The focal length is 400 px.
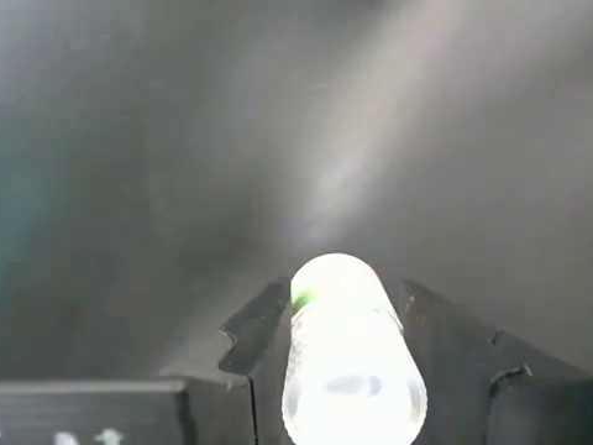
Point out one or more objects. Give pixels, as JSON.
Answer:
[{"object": "pale clear medicine bottle", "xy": [350, 359]}]

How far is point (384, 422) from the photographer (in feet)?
0.262

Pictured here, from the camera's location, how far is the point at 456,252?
26.8cm

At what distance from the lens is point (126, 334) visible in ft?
0.795

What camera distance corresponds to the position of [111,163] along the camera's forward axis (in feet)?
0.785

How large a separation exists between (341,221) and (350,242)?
15 mm

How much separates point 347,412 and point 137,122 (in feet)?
0.705

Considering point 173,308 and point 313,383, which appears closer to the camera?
point 313,383

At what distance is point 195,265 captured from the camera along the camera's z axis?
0.809 ft

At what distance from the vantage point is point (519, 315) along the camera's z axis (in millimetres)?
275

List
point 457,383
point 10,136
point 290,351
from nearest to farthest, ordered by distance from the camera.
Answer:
point 457,383, point 290,351, point 10,136

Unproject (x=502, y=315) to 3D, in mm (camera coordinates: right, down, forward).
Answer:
(144, 65, 274)

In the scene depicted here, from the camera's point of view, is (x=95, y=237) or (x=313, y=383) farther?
(x=95, y=237)

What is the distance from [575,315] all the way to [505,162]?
0.408 feet

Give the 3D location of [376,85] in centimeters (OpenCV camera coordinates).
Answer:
(5.2, -8.8, 25.7)

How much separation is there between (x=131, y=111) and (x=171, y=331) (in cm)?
13.4

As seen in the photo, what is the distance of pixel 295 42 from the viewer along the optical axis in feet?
0.821

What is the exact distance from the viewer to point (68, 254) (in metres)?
0.237
